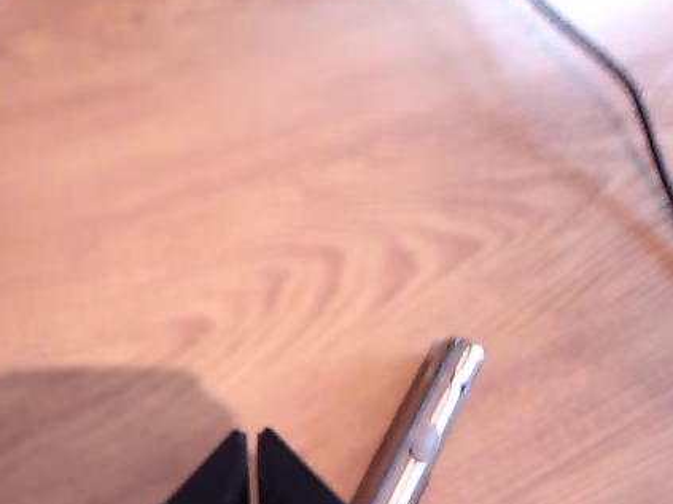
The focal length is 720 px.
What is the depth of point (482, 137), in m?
0.331
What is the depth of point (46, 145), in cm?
31.1
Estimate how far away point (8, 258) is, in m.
0.284
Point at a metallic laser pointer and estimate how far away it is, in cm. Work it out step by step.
Location: (392, 488)
Edges: (391, 424), (441, 446)
Size in pixels = sqrt((441 - 391)**2 + (446 - 424)**2) = 55 px
Physical size ~ 1.8 cm
Distance from the camera = focal length * physical size / size in pixels = 720 * 1.8 / 55 = 23.6 cm
